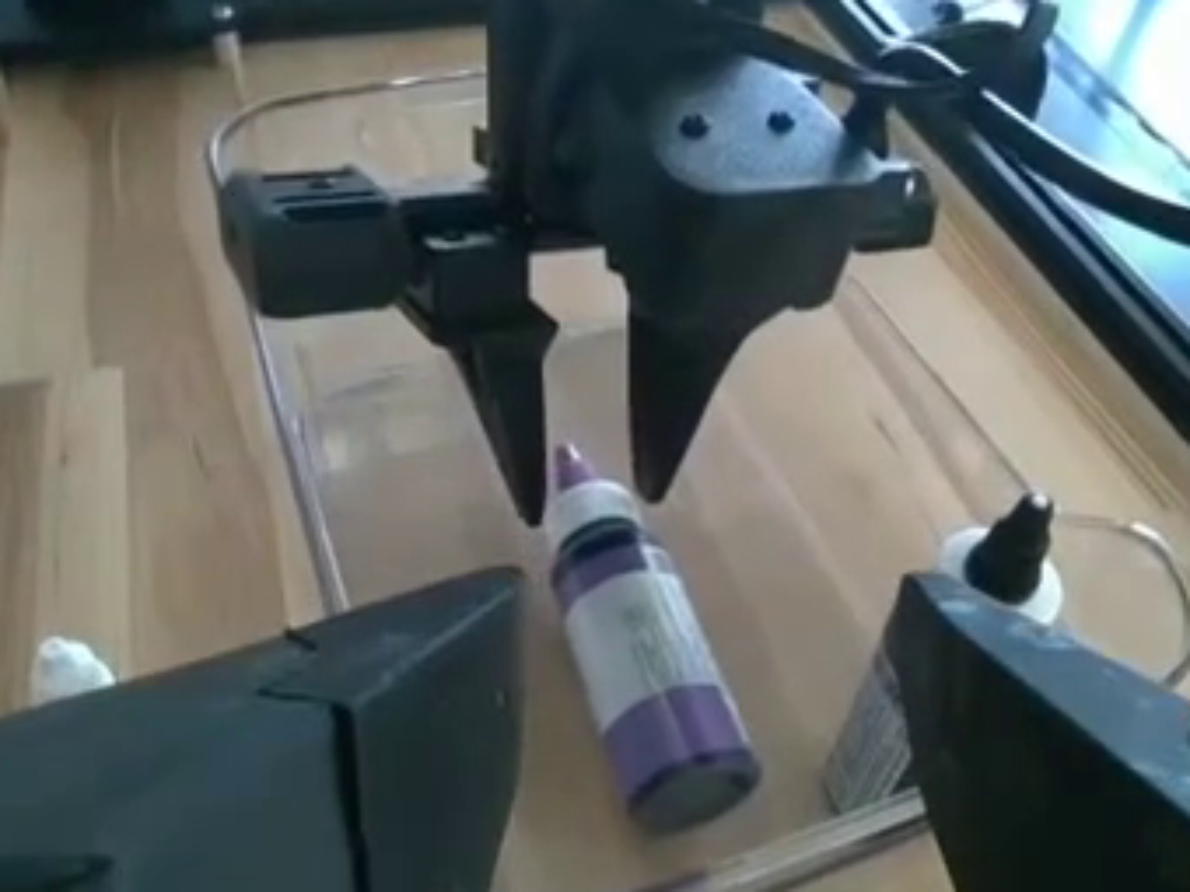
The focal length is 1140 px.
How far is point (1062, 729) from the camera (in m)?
0.074
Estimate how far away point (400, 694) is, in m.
0.071
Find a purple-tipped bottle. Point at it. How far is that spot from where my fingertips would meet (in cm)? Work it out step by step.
Where the fingertips would meet: at (729, 618), depth ~ 10.9 cm
Purple-tipped bottle: at (687, 771), depth ~ 26.7 cm
Ahead = object depth - fingertip depth = 26.7 - 10.9 = 15.8 cm
Right of the fingertips ~ 0.6 cm
Down from the fingertips ~ 6.3 cm
Distance = sqrt(ahead**2 + right**2 + down**2) = sqrt(15.8**2 + 0.6**2 + 6.3**2) = 17.0 cm
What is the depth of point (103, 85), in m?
0.522
